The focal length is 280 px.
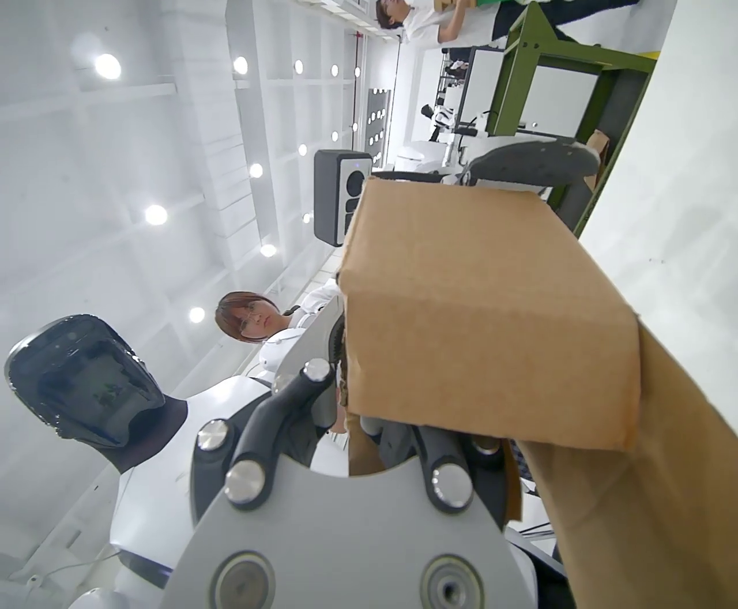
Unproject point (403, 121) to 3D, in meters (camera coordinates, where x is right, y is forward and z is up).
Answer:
(0.884, 5.660, 3.575)

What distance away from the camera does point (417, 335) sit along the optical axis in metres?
0.069

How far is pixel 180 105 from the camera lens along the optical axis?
3.220 m

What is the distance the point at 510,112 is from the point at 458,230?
0.760m

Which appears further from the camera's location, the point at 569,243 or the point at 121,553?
the point at 121,553

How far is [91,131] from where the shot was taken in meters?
2.556

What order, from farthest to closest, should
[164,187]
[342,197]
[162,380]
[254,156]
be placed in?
[254,156]
[162,380]
[164,187]
[342,197]

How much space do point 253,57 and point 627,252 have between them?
15.998ft

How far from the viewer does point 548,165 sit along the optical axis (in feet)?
0.390

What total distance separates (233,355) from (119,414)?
4.635 meters

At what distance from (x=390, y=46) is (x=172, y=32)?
13.563 feet

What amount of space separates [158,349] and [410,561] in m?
4.671

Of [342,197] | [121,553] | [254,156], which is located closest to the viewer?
[342,197]

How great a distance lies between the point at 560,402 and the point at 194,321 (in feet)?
15.742

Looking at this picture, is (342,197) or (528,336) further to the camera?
(342,197)

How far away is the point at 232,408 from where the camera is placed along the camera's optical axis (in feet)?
1.366

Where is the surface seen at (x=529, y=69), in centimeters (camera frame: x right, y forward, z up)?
(36.9, 56.0, 48.8)

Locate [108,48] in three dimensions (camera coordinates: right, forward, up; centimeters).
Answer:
(-254.0, 243.1, 245.4)

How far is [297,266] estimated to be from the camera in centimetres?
573.8

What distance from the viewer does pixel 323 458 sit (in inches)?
16.13

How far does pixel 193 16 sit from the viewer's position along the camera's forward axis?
9.357 feet

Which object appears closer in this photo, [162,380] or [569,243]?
[569,243]

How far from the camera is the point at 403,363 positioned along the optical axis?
0.069m
